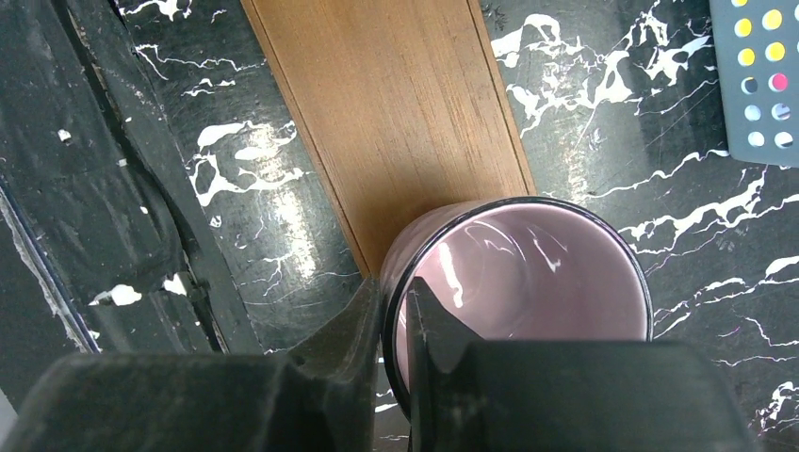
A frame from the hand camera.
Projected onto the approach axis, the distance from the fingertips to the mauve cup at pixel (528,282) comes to 1.7 centimeters.
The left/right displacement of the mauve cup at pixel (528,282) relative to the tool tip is 5.9 centimeters right.
